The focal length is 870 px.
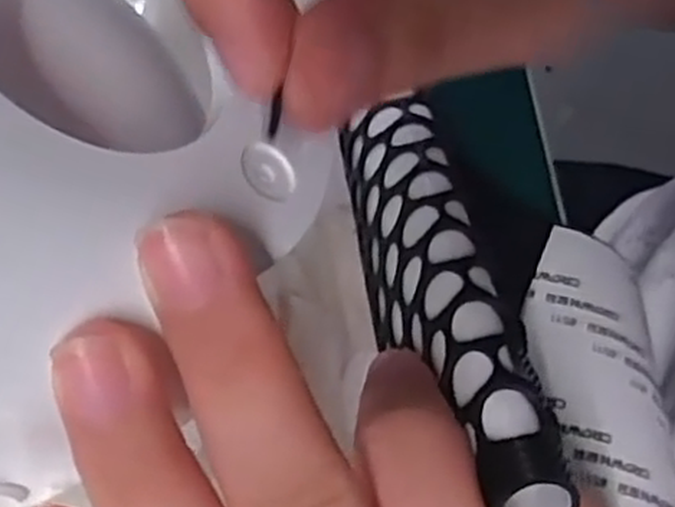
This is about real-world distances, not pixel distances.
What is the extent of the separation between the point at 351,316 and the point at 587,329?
67 mm

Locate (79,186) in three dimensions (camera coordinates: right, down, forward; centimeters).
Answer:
(-3.5, -0.9, 12.0)

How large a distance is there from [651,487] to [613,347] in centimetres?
3.9

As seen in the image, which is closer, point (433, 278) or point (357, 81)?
point (357, 81)

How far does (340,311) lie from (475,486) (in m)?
0.113

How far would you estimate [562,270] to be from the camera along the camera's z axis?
0.251 meters

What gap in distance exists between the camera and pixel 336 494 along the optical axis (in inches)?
4.81

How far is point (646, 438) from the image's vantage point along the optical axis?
0.769 ft

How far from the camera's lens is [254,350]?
0.120 metres

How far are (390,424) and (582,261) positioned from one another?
0.438 ft

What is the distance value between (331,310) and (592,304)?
0.074 meters

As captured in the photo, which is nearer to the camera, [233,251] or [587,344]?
[233,251]

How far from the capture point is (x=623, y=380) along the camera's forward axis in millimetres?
239

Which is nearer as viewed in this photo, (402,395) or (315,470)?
(315,470)

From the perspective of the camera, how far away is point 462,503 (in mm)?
130

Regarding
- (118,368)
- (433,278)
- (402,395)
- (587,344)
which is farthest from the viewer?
(587,344)

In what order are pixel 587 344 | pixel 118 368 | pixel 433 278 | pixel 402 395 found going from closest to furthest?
1. pixel 118 368
2. pixel 402 395
3. pixel 433 278
4. pixel 587 344

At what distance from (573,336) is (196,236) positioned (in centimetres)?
15.2

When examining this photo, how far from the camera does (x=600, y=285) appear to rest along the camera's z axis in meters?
0.251

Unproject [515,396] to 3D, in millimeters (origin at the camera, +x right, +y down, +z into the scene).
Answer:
(29, 24, 143)

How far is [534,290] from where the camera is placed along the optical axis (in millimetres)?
247

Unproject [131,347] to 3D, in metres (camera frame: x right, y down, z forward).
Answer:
(-0.027, 0.013, 0.117)

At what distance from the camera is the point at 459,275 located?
16.6 centimetres
